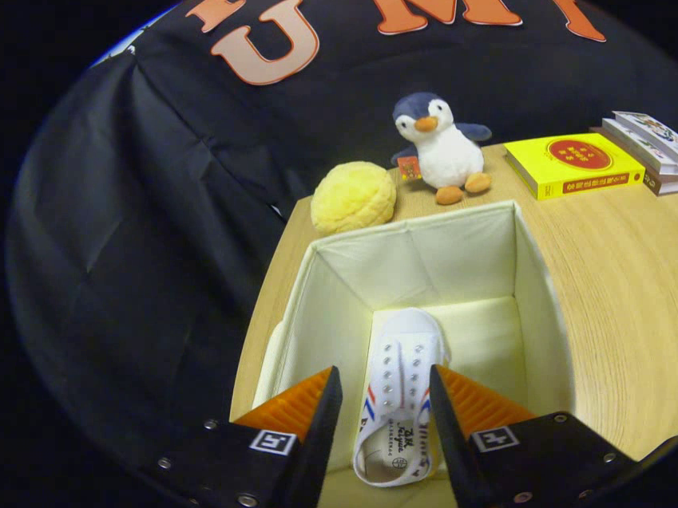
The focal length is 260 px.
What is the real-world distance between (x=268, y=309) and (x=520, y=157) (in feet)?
2.054

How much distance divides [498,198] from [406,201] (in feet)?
0.612

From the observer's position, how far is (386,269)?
271 mm

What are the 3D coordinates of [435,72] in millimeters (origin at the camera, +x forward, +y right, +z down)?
(467, 209, -528)

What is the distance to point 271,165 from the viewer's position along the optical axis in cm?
86.9

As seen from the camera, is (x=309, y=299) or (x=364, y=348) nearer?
(x=309, y=299)

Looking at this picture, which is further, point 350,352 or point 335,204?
point 335,204

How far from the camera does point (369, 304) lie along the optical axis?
32.4 centimetres

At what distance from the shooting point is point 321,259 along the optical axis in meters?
0.264

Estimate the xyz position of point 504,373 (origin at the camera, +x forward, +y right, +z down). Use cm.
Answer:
(20.6, 16.7, 14.4)

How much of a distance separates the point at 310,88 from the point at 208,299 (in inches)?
32.70

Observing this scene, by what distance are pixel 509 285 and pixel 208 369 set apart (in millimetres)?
898

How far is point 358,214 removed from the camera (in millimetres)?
437

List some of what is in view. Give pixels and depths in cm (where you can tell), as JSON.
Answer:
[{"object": "yellow round plush", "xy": [351, 197], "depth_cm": 42.9}, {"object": "yellow book", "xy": [575, 163], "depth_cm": 29.9}, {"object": "penguin plush", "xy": [441, 151], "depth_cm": 39.1}, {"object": "cream fabric storage box", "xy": [541, 302]}]

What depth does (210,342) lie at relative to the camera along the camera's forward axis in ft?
2.572

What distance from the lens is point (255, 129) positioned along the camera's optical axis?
0.751 meters

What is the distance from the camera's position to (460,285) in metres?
0.264

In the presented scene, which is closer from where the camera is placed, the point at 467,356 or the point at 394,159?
the point at 467,356
